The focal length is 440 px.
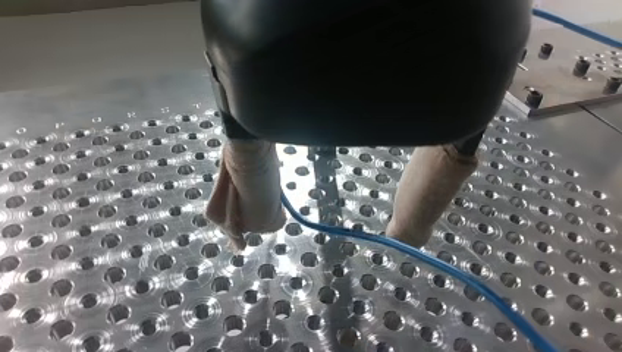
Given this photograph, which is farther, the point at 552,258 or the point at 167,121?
the point at 167,121

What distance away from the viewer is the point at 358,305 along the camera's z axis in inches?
7.25

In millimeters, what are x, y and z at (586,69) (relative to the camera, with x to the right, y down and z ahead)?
(216, -96, 358)

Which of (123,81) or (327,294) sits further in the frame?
(123,81)

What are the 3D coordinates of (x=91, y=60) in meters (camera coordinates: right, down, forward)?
(-0.163, -0.094, 0.324)

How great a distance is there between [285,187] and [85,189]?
99 mm

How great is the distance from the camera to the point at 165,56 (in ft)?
1.109

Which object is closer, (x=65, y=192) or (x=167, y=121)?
(x=65, y=192)

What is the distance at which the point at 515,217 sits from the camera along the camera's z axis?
231 millimetres

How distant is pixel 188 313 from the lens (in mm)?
176

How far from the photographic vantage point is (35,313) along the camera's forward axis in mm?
172

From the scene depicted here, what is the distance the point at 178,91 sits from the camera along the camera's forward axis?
301 mm

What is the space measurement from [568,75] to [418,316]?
273 mm

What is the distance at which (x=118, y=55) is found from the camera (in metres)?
0.334

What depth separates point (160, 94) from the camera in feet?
0.972

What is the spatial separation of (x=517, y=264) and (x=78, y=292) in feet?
0.623

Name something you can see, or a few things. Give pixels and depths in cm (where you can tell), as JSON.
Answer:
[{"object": "smooth blue cable", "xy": [411, 251]}, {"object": "shiny perforated table", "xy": [110, 279], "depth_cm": 18.6}]

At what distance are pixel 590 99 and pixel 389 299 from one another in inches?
9.66
